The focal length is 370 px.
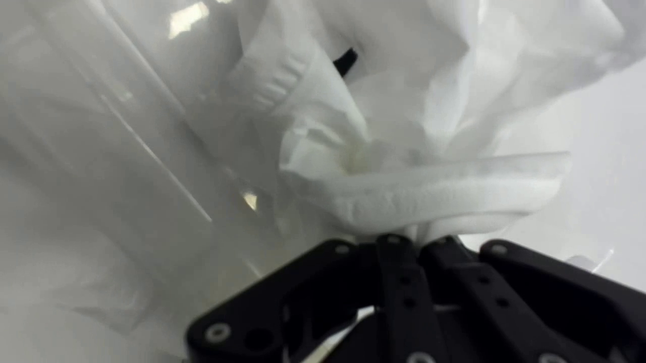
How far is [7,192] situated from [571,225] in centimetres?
38.6

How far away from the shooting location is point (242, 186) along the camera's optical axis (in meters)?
0.215

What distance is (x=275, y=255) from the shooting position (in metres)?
0.231

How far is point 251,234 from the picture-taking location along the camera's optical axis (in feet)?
0.732

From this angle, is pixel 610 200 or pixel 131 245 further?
pixel 610 200

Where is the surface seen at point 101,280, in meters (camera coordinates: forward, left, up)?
(0.203, 0.122, -0.053)

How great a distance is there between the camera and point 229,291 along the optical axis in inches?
8.91

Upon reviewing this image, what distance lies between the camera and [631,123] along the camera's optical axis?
0.308m

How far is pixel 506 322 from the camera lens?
0.081m

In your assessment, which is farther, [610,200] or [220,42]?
[610,200]

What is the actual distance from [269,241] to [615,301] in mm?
171

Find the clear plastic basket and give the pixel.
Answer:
(125, 126)

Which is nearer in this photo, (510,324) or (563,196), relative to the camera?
(510,324)

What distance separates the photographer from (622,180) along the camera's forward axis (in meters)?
0.320

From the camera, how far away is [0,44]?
0.168m

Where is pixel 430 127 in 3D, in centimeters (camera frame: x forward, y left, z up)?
(13.5, -3.9, 2.0)

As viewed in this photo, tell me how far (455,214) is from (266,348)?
7.3cm

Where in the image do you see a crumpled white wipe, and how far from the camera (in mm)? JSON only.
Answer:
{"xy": [444, 196], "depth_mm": 120}

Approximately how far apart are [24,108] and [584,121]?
0.366 meters
